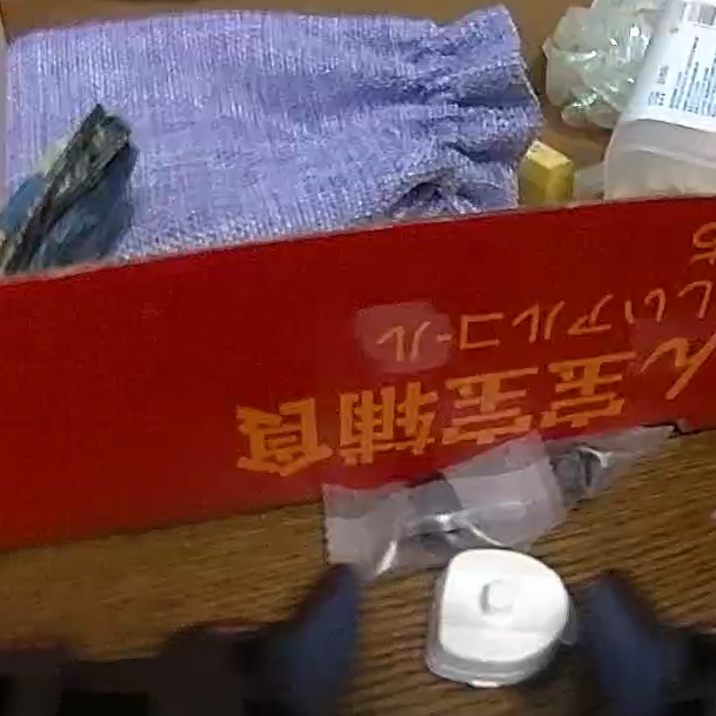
true width of the white round cap at (496,616) (m) ... 0.026
the red cardboard box at (441,399) or the purple cloth at (265,128) in front ... red cardboard box
the white round cap at (496,616) depth value (m) ... 0.163
